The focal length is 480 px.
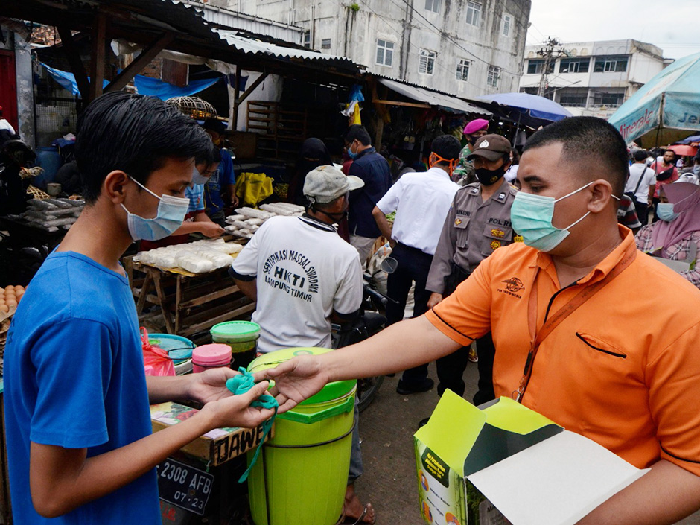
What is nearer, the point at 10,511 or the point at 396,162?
the point at 10,511

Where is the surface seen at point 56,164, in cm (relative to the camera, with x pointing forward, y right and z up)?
(1123, -687, 229)

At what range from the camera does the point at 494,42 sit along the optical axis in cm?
2830

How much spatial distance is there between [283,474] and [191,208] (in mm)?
3089

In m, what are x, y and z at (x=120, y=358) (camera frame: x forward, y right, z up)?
(1.17, -0.56, -0.23)

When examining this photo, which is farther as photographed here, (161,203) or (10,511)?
(10,511)

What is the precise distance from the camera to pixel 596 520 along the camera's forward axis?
3.72 feet

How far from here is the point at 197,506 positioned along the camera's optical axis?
230cm

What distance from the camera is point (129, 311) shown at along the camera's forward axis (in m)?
1.28

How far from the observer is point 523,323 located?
153cm

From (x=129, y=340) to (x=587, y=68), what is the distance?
5274cm

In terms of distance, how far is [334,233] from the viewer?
2.87m

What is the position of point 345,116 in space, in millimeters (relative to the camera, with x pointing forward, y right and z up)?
(9884, -86, 3032)

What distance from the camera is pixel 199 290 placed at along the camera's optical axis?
4.49m

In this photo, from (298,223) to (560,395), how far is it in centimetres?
181

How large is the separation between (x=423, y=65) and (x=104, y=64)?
2266 centimetres

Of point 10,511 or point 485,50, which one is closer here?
point 10,511

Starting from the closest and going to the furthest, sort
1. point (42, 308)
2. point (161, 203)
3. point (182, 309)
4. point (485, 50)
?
point (42, 308)
point (161, 203)
point (182, 309)
point (485, 50)

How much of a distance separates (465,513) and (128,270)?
12.8ft

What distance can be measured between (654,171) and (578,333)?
9.79 m

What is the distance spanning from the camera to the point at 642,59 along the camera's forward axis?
4247 cm

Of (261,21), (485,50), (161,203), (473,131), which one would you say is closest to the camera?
(161,203)

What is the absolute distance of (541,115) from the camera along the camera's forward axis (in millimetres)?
11497
